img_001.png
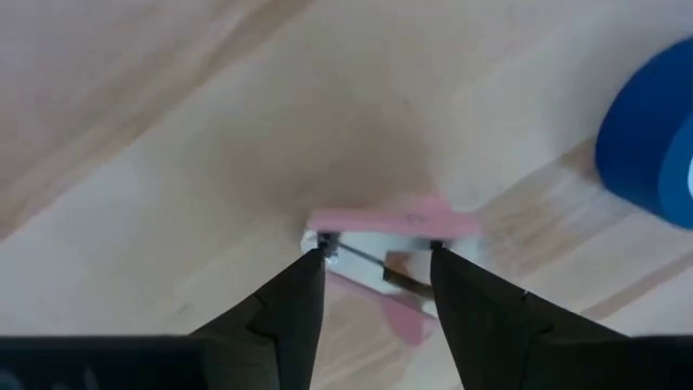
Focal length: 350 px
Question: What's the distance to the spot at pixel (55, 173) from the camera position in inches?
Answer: 3.9 inches

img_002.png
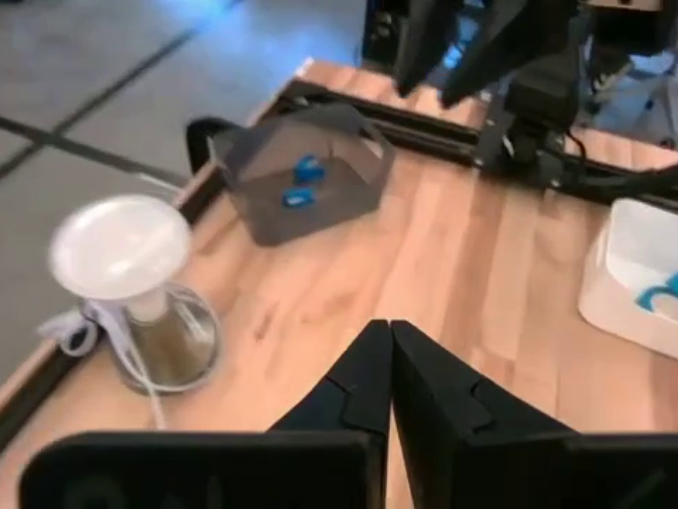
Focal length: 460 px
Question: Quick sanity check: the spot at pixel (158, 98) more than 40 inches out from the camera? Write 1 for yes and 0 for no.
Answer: 1

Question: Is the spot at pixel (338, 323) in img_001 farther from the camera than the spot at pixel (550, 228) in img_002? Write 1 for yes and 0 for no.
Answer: 0

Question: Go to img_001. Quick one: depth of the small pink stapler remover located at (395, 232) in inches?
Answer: 4.7 inches

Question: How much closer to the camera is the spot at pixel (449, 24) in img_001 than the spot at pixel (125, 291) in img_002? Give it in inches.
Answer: 8.2 inches

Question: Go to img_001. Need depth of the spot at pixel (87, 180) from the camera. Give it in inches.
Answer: 4.0 inches

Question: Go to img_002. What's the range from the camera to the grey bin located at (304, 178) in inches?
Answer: 24.6 inches

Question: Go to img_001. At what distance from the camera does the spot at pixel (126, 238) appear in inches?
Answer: 4.4 inches

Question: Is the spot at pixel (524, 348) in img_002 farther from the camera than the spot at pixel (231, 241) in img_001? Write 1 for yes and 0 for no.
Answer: 1

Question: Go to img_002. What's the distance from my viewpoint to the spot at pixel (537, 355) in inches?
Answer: 18.6 inches

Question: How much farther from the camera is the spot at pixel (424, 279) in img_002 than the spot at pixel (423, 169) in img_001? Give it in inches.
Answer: 16.2 inches

